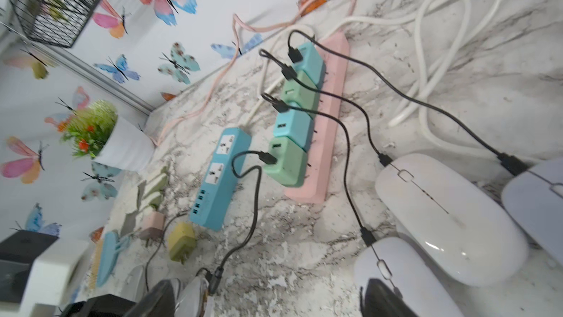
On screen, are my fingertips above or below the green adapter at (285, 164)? below
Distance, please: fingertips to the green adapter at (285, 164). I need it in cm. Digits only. 16.3
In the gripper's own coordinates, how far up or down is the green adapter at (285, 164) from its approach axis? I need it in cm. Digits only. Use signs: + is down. 2.9
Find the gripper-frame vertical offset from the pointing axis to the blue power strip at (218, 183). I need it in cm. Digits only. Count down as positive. 11.0
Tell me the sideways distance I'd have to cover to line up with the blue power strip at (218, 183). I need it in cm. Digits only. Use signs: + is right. -7.0
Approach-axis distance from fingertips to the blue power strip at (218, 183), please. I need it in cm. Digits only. 25.3
